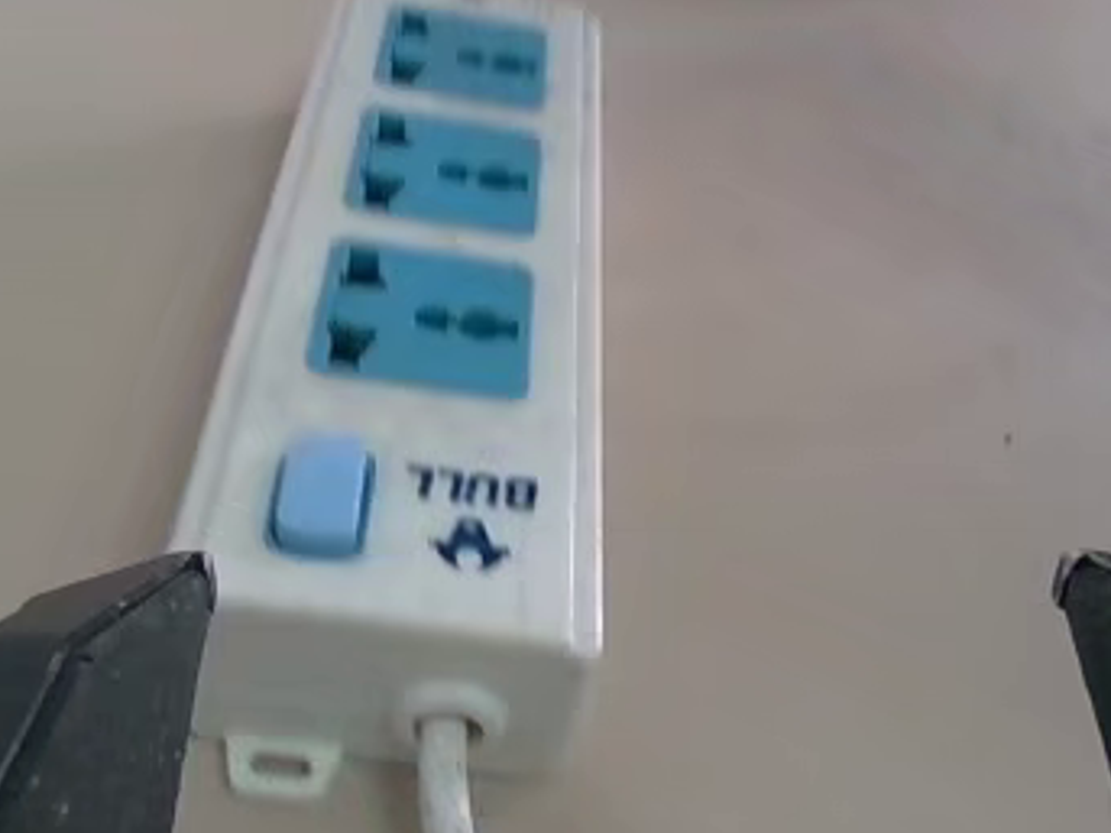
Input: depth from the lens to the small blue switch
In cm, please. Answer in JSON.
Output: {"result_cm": 16.4}
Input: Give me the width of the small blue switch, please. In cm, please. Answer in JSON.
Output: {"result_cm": 1.2}
